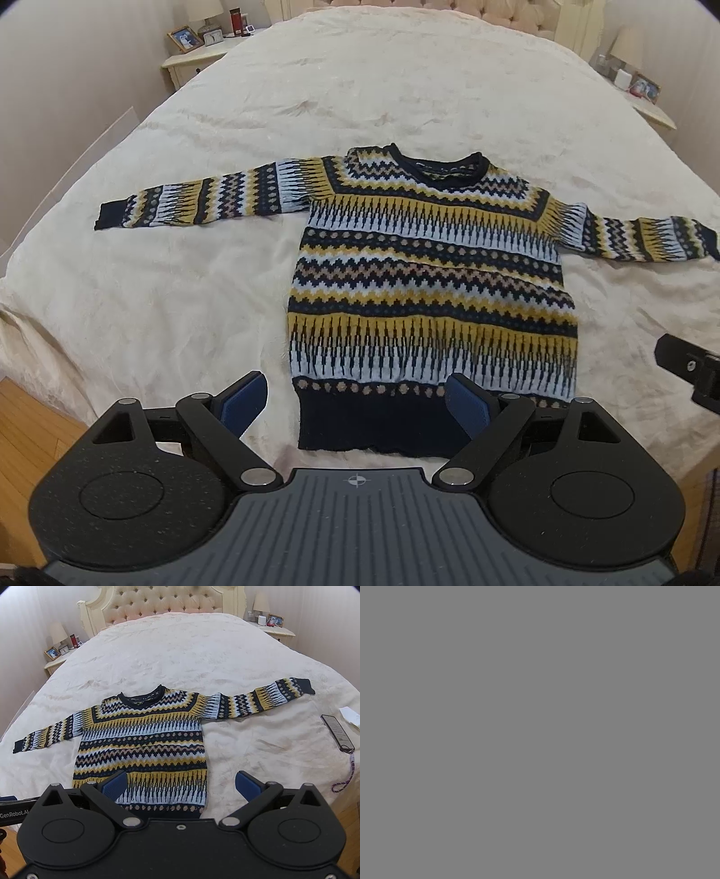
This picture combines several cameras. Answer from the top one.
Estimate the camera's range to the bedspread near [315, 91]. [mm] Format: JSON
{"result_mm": 716}
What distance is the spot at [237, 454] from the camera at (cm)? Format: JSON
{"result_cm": 6.9}
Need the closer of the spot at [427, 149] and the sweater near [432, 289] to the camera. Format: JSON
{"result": "sweater near [432, 289]"}
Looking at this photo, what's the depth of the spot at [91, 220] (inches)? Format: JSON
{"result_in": 19.0}
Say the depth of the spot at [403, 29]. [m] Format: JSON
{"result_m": 0.993}
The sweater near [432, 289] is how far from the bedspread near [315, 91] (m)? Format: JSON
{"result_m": 0.628}
